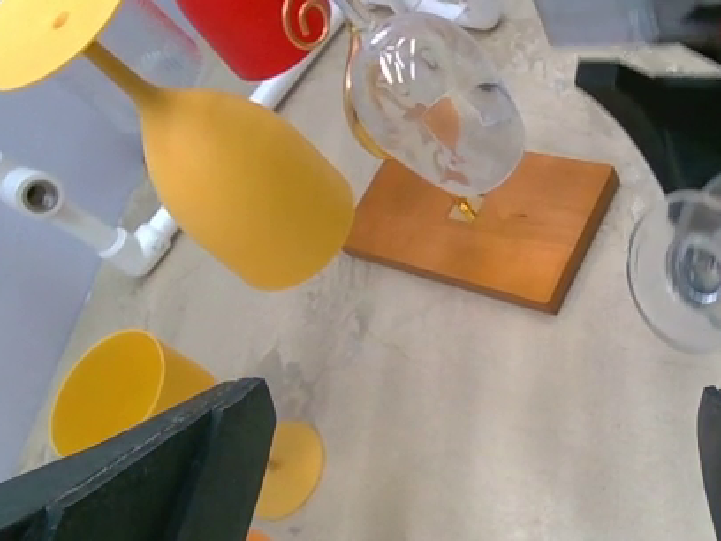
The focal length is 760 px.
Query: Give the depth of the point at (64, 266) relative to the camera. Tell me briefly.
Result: The estimated depth of the point at (64, 266) from the camera is 83.2 cm.
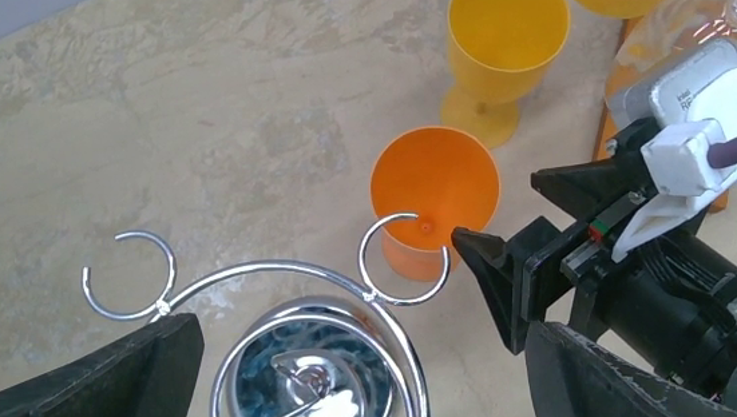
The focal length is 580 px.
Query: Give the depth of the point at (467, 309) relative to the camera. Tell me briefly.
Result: The estimated depth of the point at (467, 309) from the camera is 50.3 cm.
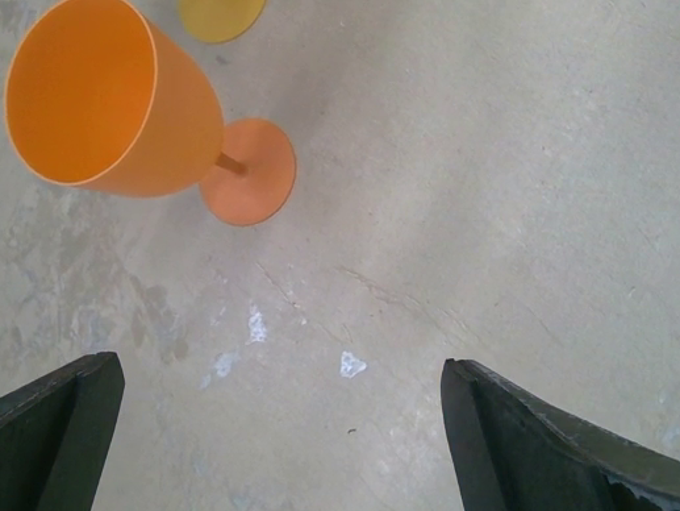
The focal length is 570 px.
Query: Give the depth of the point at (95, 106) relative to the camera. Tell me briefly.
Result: The estimated depth of the point at (95, 106) from the camera is 27.1 cm.
